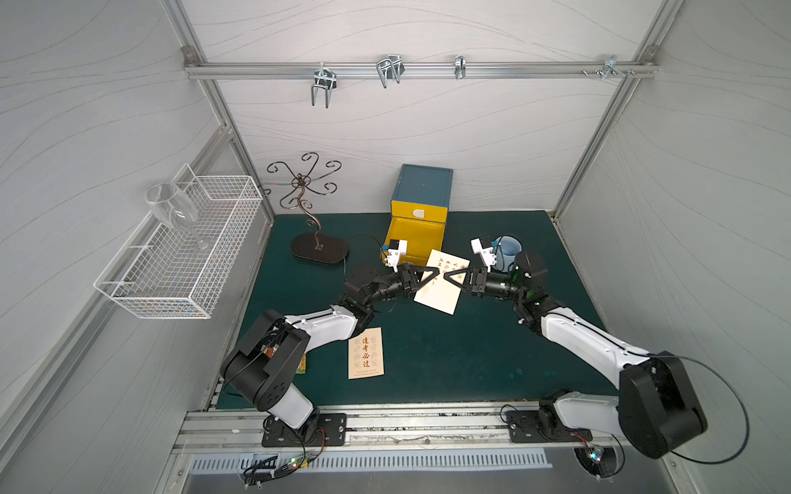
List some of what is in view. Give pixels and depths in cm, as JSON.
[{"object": "teal drawer cabinet", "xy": [419, 184], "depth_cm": 102.7}, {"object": "aluminium front rail", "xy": [219, 431], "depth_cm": 76.8}, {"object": "brown metal jewelry stand", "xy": [320, 248], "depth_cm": 111.2}]
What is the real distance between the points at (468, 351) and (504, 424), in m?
0.19
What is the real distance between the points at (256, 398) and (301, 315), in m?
0.14
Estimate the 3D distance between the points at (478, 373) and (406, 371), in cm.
20.1
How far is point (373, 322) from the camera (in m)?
0.72
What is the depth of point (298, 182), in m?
0.88
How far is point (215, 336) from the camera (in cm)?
88.8
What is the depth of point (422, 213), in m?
0.98
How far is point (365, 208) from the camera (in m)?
1.25
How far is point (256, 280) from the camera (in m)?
1.04
